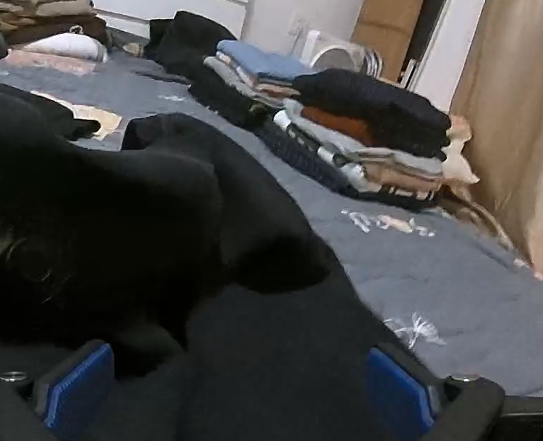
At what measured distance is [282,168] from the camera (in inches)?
36.36

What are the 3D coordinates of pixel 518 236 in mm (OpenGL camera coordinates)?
(740, -46, -1463)

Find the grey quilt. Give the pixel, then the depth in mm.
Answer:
(437, 265), 674 mm

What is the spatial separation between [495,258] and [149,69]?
1129 millimetres

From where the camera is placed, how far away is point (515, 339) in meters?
0.529

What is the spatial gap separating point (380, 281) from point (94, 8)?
1.436 metres

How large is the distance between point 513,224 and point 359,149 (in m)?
0.866

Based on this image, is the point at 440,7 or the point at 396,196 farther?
the point at 440,7

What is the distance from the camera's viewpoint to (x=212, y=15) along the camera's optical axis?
179.4 centimetres

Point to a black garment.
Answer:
(55, 208)

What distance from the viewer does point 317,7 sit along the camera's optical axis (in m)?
2.018

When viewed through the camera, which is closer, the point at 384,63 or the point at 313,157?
the point at 313,157

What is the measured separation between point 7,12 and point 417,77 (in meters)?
1.456

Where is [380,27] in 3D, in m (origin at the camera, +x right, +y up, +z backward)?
(0.435, 0.758, -1.962)

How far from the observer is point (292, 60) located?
1.236 m

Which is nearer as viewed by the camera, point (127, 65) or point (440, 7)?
point (127, 65)

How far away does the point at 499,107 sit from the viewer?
1.569 meters

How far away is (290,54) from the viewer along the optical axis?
2.039m

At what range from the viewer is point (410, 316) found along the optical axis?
0.505 metres
